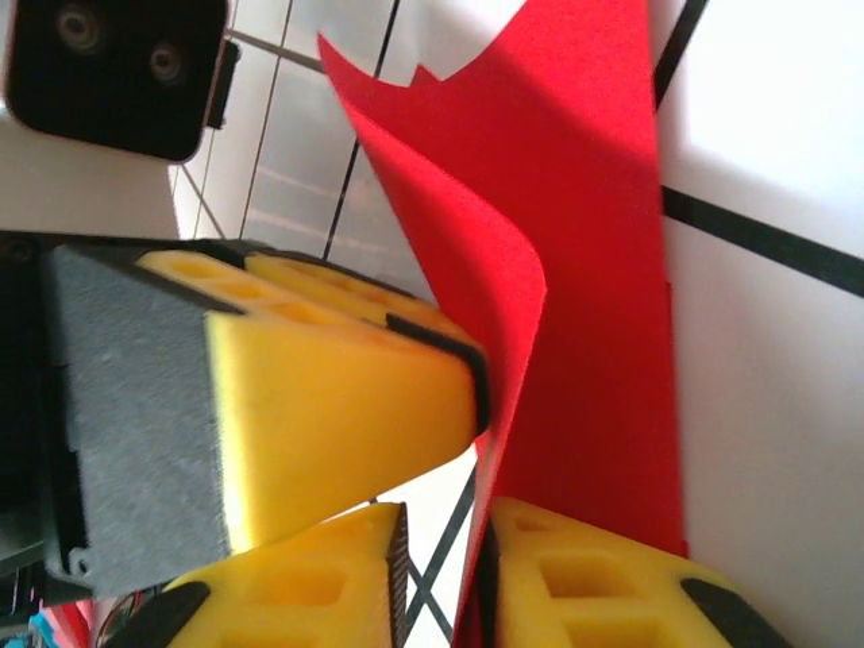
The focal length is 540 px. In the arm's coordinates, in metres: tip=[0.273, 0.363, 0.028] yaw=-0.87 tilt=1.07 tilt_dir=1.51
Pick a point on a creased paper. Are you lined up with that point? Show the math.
Creased paper: at (596, 270)
Going straight down, the gripper lands at: (443, 526)
Error right in the picture ~ 0.025 m
Error up in the picture ~ 0.042 m
Picture right, in the arm's axes = (cos(yaw), sin(yaw)) = (cos(-0.87), sin(-0.87)) = (0.645, -0.764)
Picture up, in the arm's axes = (-sin(yaw), cos(yaw)) = (0.764, 0.645)
Move = error right * picture right + error up * picture up = 0.025 * (0.645, -0.764) + 0.042 * (0.764, 0.645) = (0.048, 0.008) m
Goal = tip + move = (0.273, 0.363) + (0.048, 0.008) = (0.321, 0.371) m
Distance to move = sqrt(0.048**2 + 0.008**2) = 0.049 m
Lined up (within 0.02 m)? 0.049 >= 0.02, so no
